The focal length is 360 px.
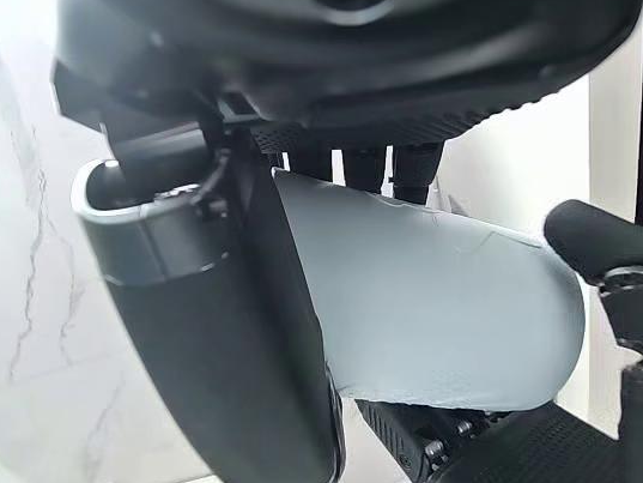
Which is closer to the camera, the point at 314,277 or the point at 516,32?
the point at 516,32

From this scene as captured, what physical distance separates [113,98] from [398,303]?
3.17 inches

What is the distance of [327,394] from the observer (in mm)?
87

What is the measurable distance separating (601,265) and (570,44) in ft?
0.254

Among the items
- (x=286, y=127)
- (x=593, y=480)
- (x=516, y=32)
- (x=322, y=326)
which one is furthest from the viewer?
(x=593, y=480)

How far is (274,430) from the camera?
0.077 metres

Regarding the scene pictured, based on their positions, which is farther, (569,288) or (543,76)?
(569,288)

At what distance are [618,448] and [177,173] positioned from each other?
130 mm

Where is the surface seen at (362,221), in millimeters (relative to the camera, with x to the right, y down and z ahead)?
(12, -6, 103)

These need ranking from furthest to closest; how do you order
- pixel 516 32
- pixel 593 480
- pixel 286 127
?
1. pixel 593 480
2. pixel 286 127
3. pixel 516 32

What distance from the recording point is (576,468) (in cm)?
13.5

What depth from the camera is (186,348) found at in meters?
0.065

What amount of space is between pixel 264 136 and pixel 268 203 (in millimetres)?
14

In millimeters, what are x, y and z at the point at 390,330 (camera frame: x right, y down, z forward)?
(20, 25, 100)

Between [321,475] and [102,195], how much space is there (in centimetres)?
8.0

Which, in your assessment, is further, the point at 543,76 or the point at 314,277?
the point at 314,277

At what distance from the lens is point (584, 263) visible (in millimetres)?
105

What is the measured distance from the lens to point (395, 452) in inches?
6.40

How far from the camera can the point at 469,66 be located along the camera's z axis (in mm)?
50

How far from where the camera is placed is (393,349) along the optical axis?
0.330ft

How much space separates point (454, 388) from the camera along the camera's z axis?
11.2cm

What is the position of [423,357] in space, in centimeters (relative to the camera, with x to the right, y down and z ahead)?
(3.0, 3.4, 10.4)

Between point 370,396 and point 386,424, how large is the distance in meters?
0.074
